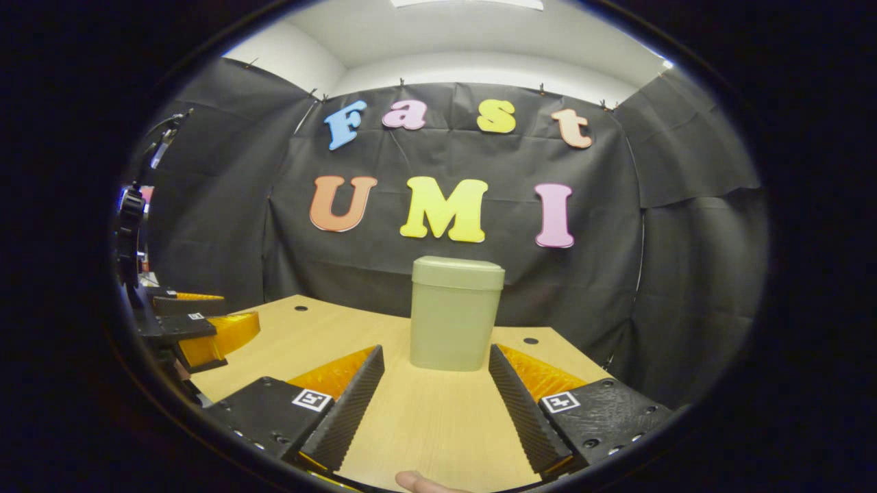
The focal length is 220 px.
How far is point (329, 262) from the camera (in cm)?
87.5
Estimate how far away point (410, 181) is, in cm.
90.9
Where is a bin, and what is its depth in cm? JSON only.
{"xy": [455, 313], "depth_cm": 44.4}
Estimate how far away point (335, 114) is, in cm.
89.0
